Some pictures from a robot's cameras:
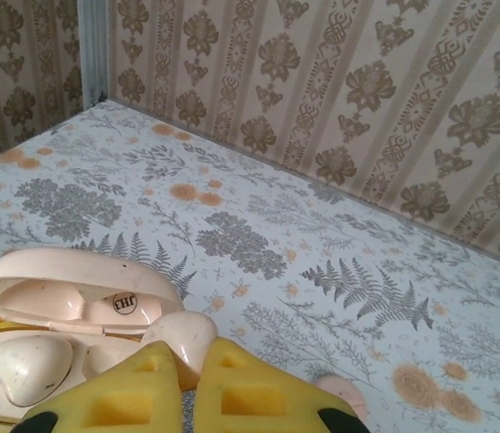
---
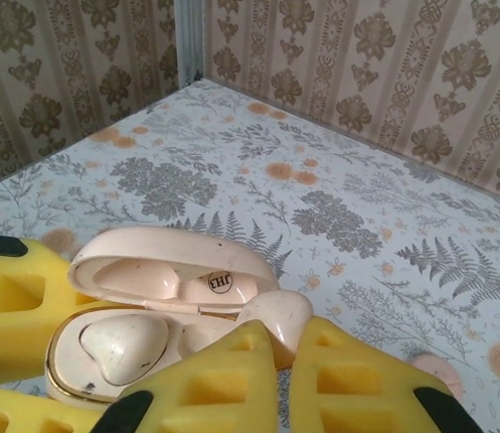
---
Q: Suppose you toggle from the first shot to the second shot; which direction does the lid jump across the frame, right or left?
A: right
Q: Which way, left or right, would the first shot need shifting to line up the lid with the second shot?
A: right
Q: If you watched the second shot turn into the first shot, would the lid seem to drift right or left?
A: left
